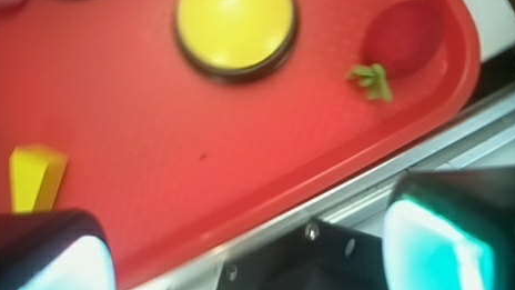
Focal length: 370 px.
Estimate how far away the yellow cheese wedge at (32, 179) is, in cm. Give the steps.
True size ≈ 3.2 cm
Opposite edges: (10, 179), (61, 179)
Size in pixels = 61 - 10 = 51 px
Distance from the camera = focal length × true size / size in pixels = 370 × 3.2 / 51 = 23.2 cm
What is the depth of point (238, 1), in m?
0.234
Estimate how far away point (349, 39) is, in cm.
26.4
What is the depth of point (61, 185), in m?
0.261
